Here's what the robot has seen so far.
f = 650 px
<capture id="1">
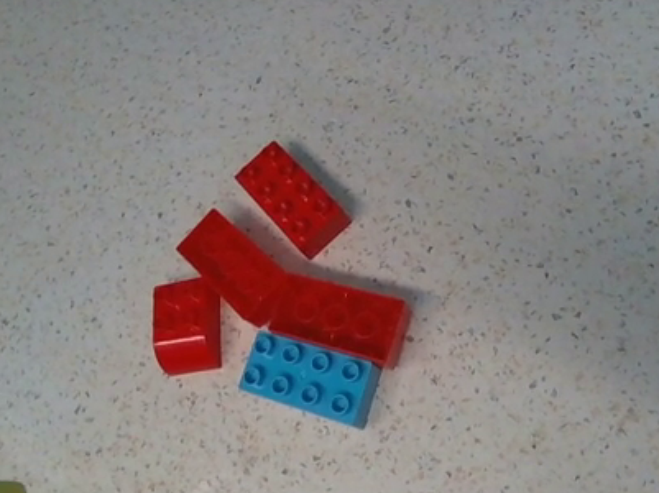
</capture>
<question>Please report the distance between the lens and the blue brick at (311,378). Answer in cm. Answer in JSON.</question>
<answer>{"answer_cm": 31.2}</answer>
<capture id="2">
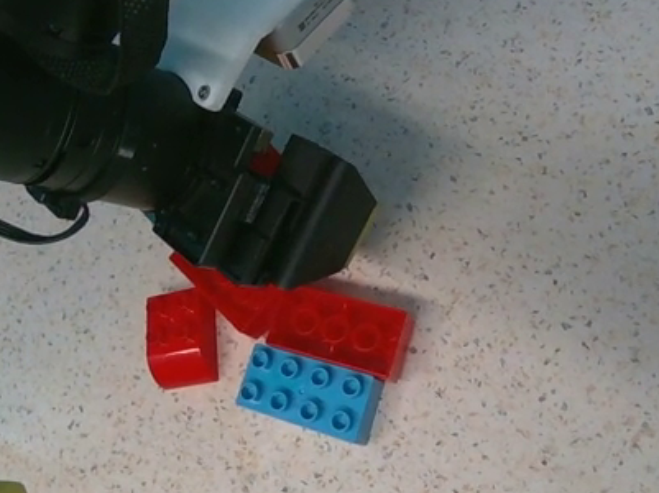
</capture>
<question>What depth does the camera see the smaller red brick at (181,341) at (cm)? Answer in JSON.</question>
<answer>{"answer_cm": 33.0}</answer>
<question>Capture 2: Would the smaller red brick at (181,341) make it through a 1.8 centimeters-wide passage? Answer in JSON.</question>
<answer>{"answer": false}</answer>
